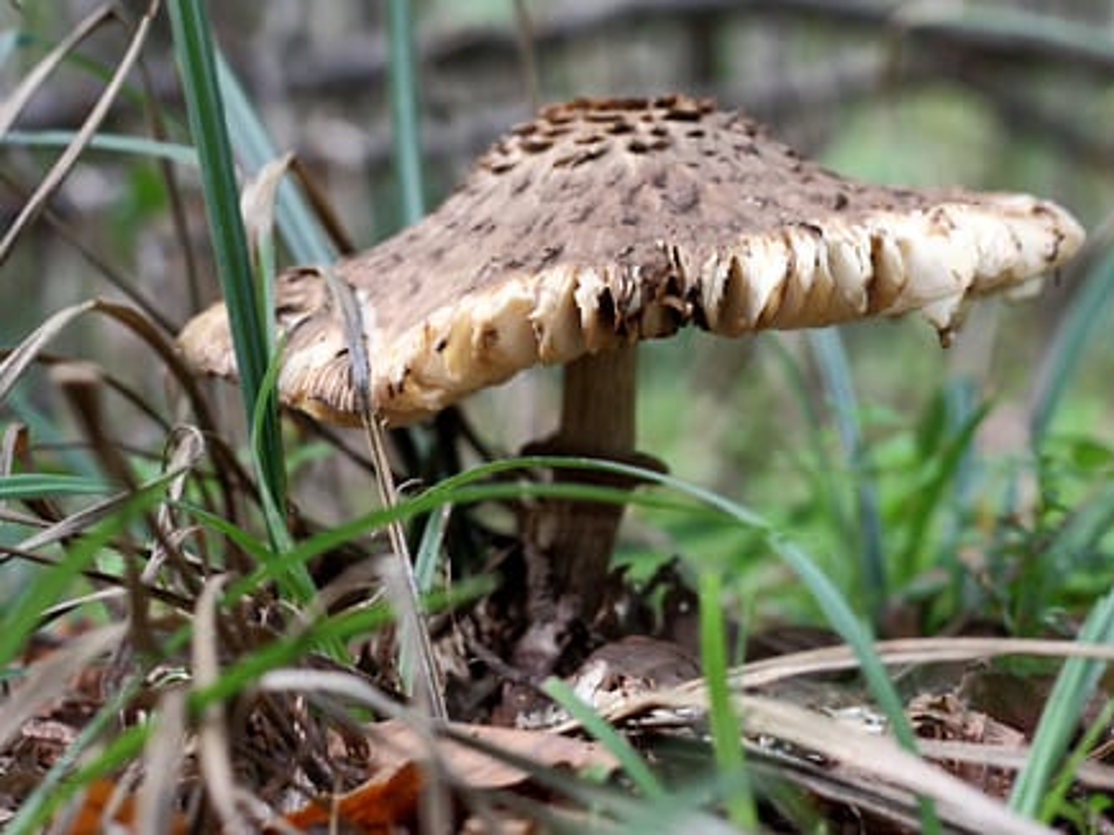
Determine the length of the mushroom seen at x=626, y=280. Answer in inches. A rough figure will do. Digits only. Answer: 5
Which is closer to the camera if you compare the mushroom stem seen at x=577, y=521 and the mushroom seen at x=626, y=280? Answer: mushroom
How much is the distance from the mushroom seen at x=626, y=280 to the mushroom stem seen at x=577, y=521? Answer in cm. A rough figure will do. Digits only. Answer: 7
